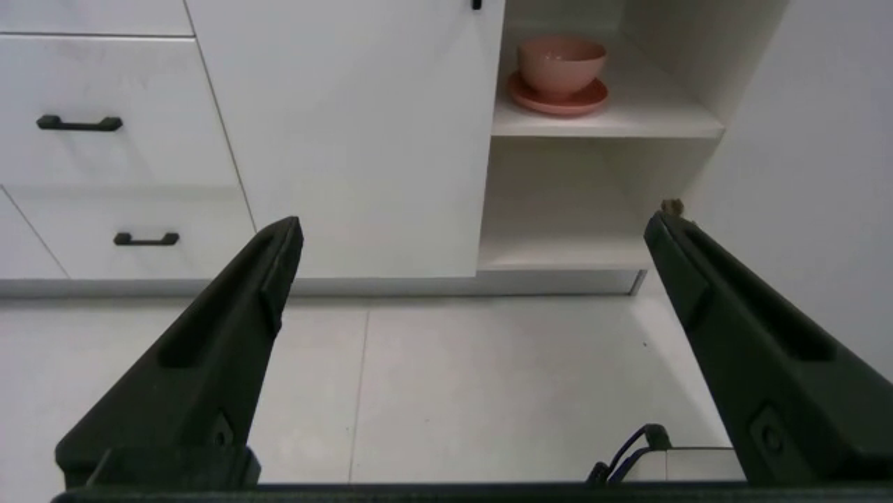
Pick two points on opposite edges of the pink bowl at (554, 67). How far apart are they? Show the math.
Physical size ≈ 12.8 cm
Edges: (519, 67), (602, 67)
Apparent size = 602 - 519 = 83 px
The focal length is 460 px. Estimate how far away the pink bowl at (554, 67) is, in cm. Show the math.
Distance from the camera = focal length * physical size / apparent size = 460 * 12.8 / 83 = 70.9 cm
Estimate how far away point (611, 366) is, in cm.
86.1
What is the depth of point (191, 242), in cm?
79.0
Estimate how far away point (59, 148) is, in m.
0.669
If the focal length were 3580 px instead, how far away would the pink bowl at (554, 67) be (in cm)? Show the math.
Distance from the camera = focal length * physical size / apparent size = 3580 * 12.8 / 83 = 552.1 cm
